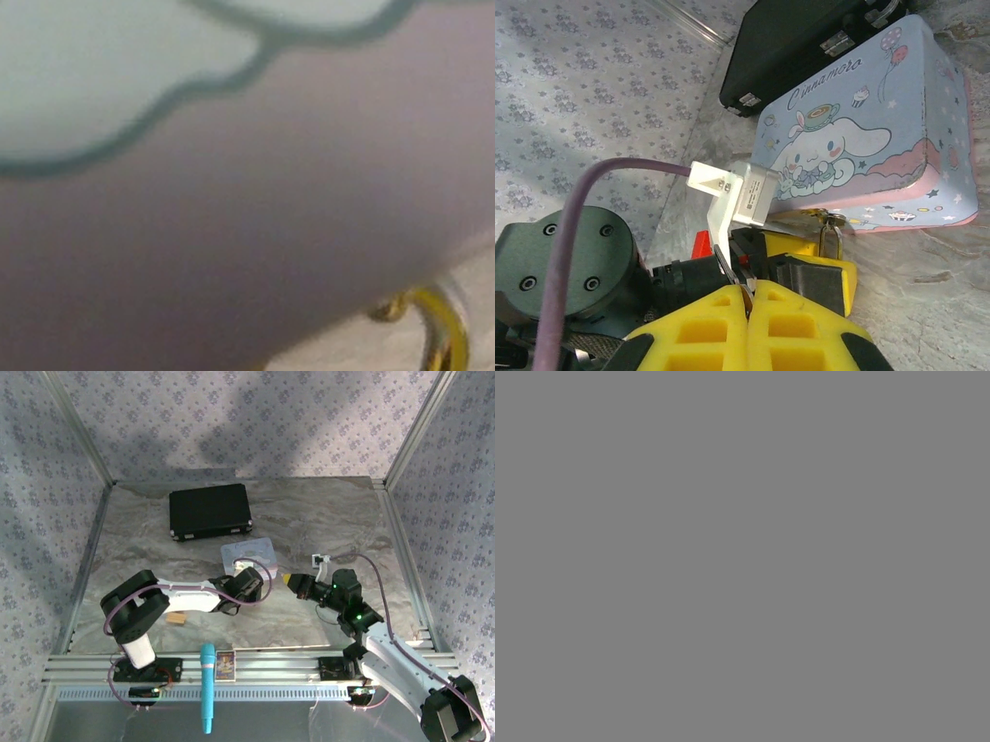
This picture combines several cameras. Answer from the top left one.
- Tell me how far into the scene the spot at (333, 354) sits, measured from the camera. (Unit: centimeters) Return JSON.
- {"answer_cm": 10.7}
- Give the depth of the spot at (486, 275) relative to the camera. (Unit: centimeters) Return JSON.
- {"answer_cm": 11.5}
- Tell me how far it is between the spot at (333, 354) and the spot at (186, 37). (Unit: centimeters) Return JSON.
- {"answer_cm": 8.3}
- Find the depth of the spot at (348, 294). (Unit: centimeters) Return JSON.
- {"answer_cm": 3.2}
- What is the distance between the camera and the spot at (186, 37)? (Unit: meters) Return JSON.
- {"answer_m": 0.031}
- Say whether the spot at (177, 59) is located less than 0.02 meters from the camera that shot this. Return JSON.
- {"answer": false}
